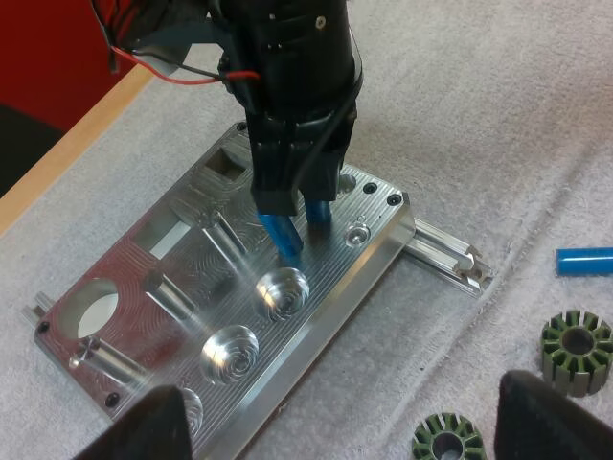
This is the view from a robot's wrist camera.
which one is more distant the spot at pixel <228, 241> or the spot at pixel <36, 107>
The spot at pixel <36, 107>.
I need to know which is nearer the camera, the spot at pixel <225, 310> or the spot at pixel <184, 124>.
The spot at pixel <225, 310>.
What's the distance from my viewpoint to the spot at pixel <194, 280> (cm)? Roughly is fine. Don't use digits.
Forty-two centimetres.
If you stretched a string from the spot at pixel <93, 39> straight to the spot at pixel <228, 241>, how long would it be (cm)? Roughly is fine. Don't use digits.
Seventy-four centimetres.
